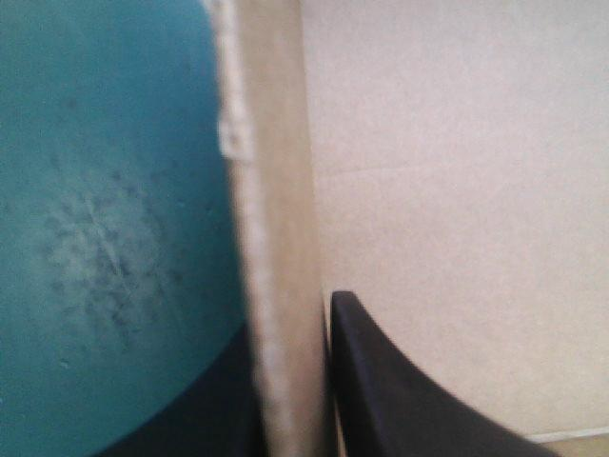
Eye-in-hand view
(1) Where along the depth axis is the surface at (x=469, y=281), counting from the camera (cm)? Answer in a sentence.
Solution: From where the picture was taken, the surface at (x=469, y=281) is about 15.4 cm away.
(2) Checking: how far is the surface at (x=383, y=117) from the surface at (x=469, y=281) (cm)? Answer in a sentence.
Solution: The real-world distance between the surface at (x=383, y=117) and the surface at (x=469, y=281) is approximately 6.1 cm.
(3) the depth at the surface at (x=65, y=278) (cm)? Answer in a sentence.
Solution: From the viewpoint of this photo, the surface at (x=65, y=278) is 15.4 cm away.
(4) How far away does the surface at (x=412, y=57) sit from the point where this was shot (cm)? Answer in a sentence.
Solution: The camera's distance to the surface at (x=412, y=57) comes out to 14.0 cm.
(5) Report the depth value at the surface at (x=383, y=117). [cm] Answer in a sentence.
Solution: The picture puts the surface at (x=383, y=117) at a depth of 14.3 cm.
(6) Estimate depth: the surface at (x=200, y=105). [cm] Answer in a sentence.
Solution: The surface at (x=200, y=105) appears at a camera distance of 14.3 cm.
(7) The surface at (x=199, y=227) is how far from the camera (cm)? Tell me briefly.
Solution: The depth of the surface at (x=199, y=227) is 15.0 cm.
